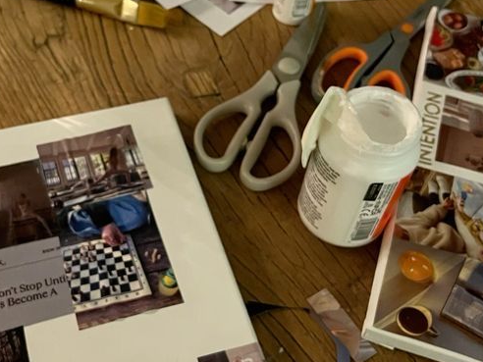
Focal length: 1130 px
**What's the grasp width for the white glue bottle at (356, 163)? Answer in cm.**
Roughly 6.2 cm.

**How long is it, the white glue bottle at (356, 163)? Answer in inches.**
Looks like 3.7 in.

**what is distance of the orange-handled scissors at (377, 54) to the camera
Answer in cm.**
It's about 76.3 cm away.

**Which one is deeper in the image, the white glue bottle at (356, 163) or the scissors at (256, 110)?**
The scissors is further.

